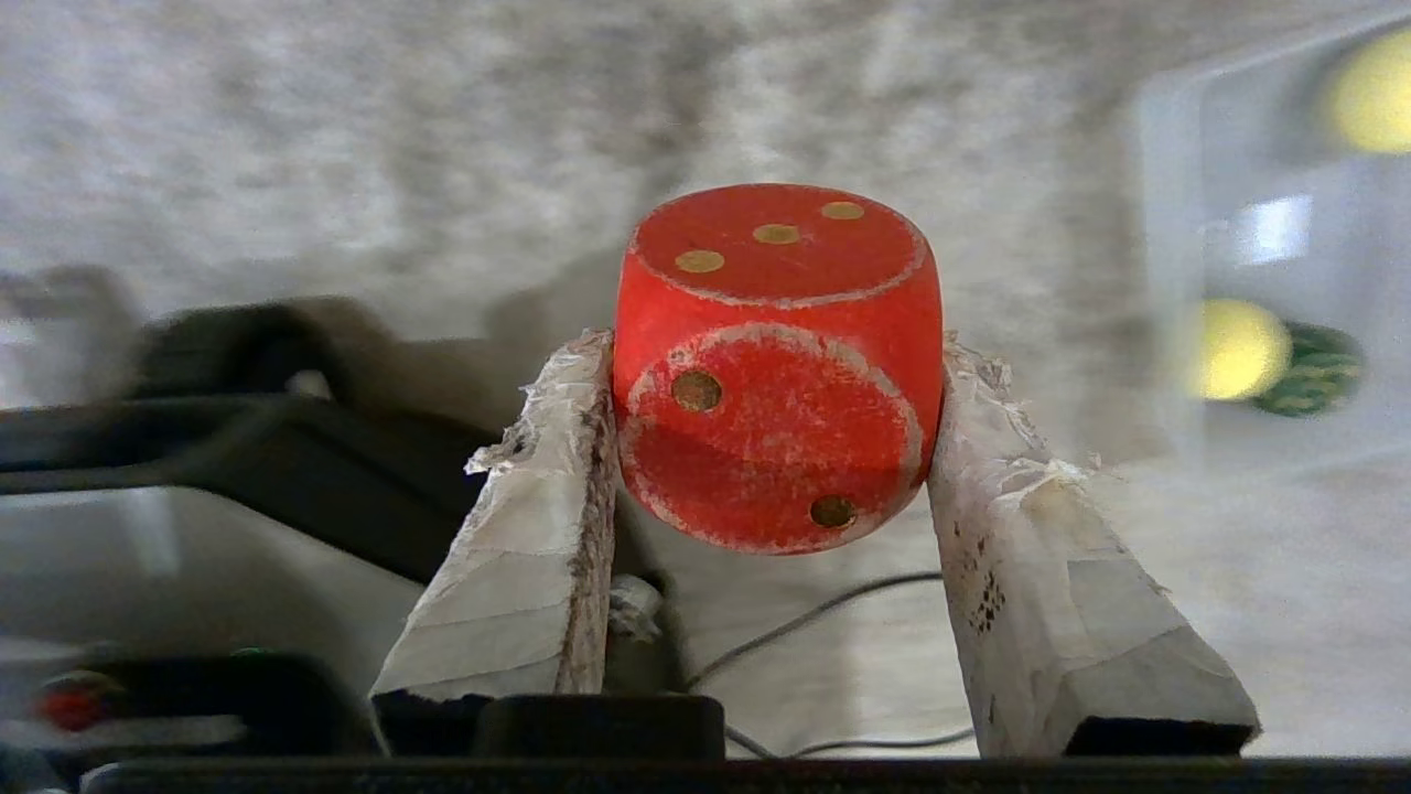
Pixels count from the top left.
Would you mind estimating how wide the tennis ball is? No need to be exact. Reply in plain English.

0.06 meters

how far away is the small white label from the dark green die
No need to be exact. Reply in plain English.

Around 0.10 meters.

